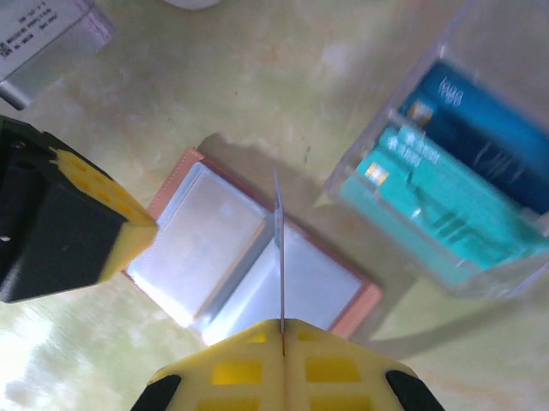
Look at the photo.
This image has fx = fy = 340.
Roughly how far is the spot at pixel (20, 132) from the spot at pixel (436, 336) in the actual scene?
Answer:
9.5 inches
In this picture, how far from the camera is the spot at pixel (366, 288)?
Answer:
8.0 inches
Where along the depth axis is the spot at pixel (20, 132), counting from the camera?
Answer:
5.4 inches
Which is farther from the spot the photo was taken from, the spot at pixel (436, 336) or the spot at pixel (457, 205)?
Answer:
The spot at pixel (436, 336)
How far is the spot at pixel (184, 195) located from the spot at pixel (401, 201)?
Answer:
5.4 inches
How far off is the spot at pixel (184, 195) from whoever took this picture?
Answer:
8.9 inches
The spot at pixel (435, 294) is how far from the spot at pixel (366, 288)?
Answer:
1.7 inches
The spot at pixel (401, 201) is how far from the camera?
Answer:
7.1 inches
